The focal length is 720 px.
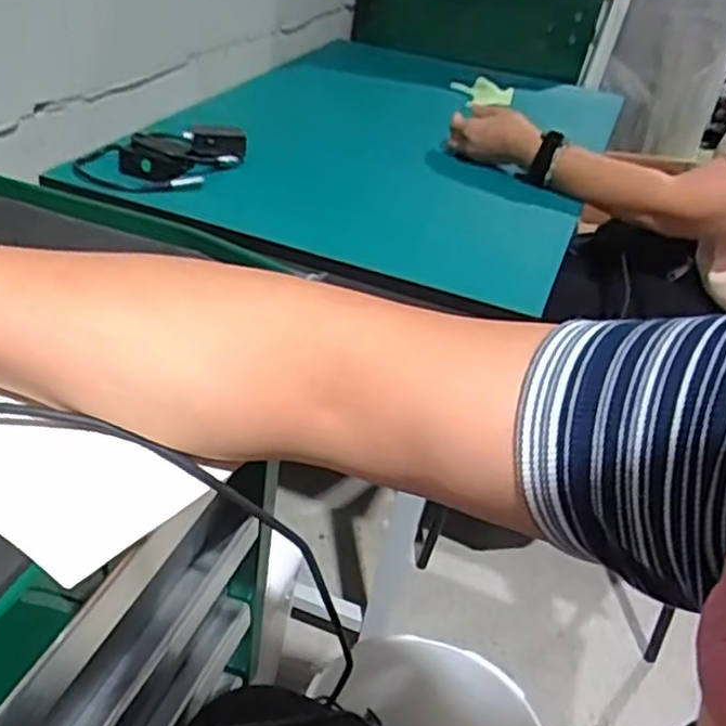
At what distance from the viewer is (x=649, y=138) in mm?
2723

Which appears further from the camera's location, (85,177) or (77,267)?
(85,177)

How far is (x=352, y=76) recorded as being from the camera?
57.38 inches

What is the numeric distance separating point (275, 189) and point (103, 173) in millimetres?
256

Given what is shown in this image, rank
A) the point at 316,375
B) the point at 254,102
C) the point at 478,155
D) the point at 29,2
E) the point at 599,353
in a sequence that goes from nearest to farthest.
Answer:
1. the point at 599,353
2. the point at 316,375
3. the point at 29,2
4. the point at 478,155
5. the point at 254,102

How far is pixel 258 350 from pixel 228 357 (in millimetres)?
13

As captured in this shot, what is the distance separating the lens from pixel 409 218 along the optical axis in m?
1.10

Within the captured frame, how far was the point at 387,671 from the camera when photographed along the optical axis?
3.024ft

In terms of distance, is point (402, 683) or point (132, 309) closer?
point (132, 309)

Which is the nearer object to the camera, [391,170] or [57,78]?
[57,78]

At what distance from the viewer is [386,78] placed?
1.47m

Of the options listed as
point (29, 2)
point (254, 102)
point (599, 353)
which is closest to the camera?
point (599, 353)

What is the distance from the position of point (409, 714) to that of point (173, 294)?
33.25 inches

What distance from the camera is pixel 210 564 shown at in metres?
0.45

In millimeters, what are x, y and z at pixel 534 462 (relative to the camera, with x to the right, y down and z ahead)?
(62, 38, 270)

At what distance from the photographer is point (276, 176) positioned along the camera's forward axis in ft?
3.63

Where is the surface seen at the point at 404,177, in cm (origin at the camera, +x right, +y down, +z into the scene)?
(5.1, -24.6, 111.5)

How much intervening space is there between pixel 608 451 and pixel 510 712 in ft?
2.64

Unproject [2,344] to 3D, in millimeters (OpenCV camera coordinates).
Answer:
(-147, -7, 287)

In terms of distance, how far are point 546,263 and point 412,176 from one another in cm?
22.3

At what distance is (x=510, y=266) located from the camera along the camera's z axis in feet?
3.57

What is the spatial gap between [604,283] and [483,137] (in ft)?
0.87

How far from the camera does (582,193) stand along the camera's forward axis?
103.0cm
